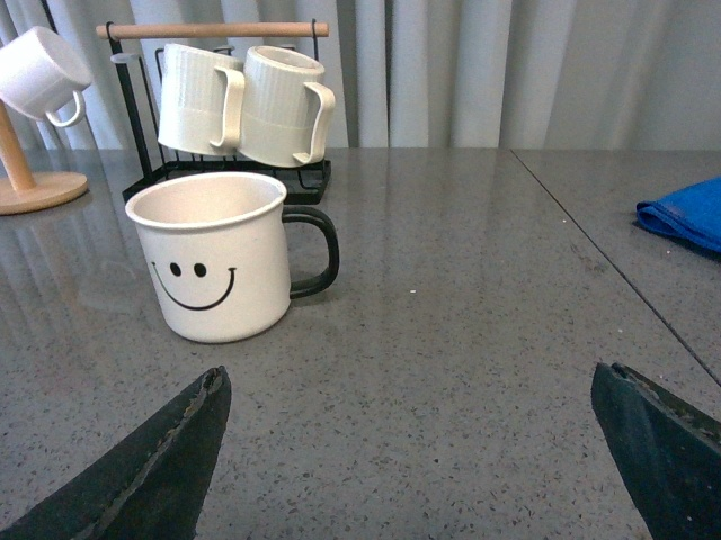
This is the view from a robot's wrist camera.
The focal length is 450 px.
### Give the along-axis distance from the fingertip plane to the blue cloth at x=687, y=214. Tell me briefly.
Approximately 29.7 cm.

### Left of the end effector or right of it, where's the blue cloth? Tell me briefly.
For the blue cloth, it's right.

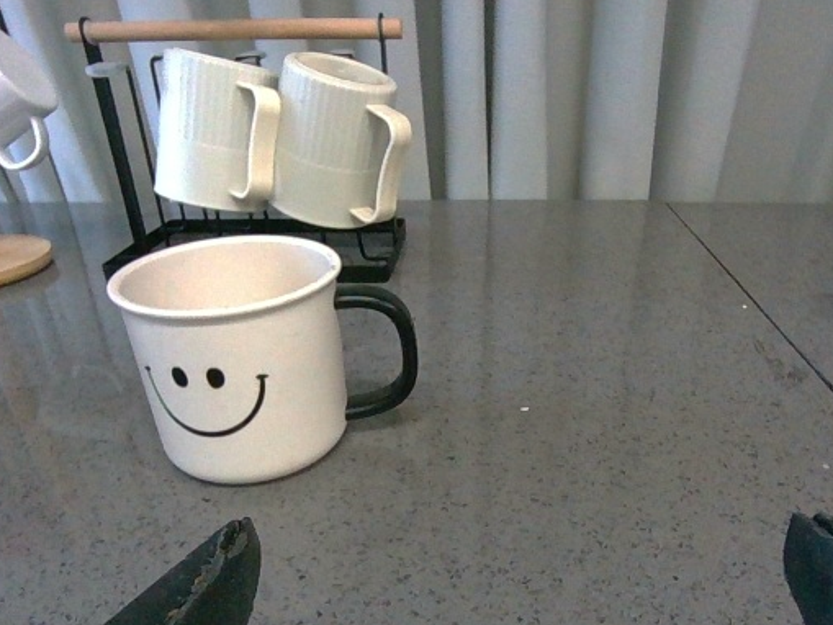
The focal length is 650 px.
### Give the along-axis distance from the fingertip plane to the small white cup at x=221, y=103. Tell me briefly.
Approximately 38.9 cm.

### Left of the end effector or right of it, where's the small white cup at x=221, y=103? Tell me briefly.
For the small white cup at x=221, y=103, it's left.

